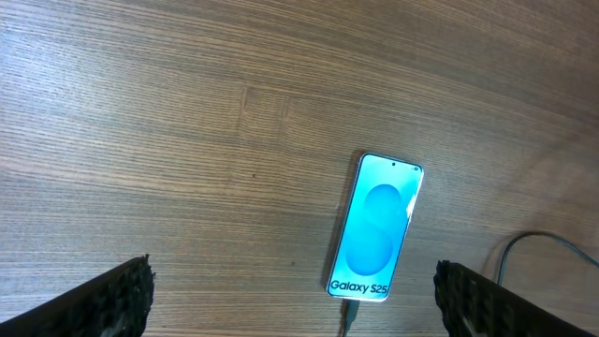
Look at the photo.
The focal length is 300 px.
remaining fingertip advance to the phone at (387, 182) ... 18.9 cm
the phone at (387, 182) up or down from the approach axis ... down
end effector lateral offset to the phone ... right: 8.6 cm
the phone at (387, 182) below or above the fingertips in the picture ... above
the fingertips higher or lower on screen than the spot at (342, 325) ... higher
